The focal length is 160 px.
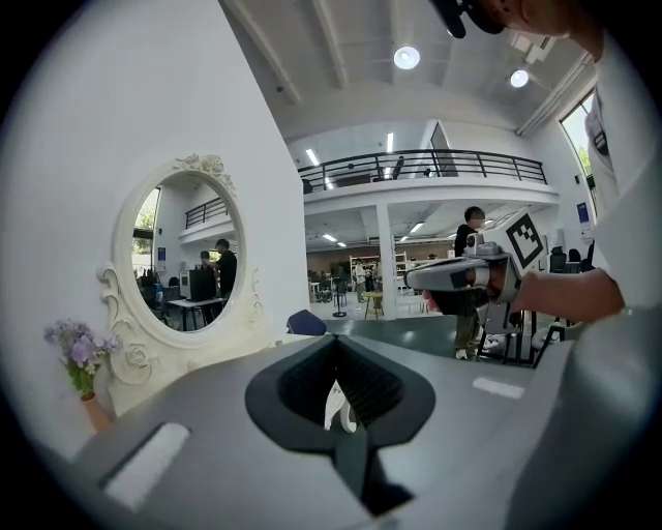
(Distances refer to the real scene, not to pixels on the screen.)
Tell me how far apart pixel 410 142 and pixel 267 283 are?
530.3 centimetres

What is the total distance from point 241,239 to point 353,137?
182.84 inches

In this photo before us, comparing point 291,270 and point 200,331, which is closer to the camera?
point 200,331

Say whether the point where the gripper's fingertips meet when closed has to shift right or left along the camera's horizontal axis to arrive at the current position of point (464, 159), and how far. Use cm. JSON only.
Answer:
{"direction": "right", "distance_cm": 314.2}

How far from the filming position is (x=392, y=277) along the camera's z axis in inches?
115.60

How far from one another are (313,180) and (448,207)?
3.218 metres

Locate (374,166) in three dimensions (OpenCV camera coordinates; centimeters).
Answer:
(93.4, -217.2, 313.8)

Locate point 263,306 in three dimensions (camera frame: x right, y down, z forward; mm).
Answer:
(-365, 233, 754)

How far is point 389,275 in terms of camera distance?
2.951 m

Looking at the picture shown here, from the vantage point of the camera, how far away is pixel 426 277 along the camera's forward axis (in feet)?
0.564

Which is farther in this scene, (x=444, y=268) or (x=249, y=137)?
(x=249, y=137)

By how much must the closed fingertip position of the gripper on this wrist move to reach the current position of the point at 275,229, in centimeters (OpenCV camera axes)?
(-37.1, -26.1, 82.5)

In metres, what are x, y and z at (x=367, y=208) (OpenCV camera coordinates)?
(0.722, -1.136, 3.160)

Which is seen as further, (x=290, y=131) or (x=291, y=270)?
(x=290, y=131)

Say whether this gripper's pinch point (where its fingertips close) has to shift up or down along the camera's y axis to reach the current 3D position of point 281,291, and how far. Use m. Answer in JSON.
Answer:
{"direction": "down", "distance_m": 0.135}

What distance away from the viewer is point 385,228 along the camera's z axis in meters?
2.942

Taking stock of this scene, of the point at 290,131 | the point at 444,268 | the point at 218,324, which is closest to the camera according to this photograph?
the point at 444,268

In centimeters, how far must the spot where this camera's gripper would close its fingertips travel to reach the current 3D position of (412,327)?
315.0

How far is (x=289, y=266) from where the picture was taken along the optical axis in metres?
1.101

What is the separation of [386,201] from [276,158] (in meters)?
2.486

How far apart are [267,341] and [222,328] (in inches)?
8.04

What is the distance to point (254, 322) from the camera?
67.8 cm

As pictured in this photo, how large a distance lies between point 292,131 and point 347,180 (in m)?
2.209

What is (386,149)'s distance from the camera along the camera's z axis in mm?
4002

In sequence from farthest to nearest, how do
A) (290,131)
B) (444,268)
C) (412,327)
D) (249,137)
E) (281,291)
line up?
1. (290,131)
2. (412,327)
3. (281,291)
4. (249,137)
5. (444,268)

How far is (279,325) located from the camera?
0.898 m

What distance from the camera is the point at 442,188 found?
2.633 metres
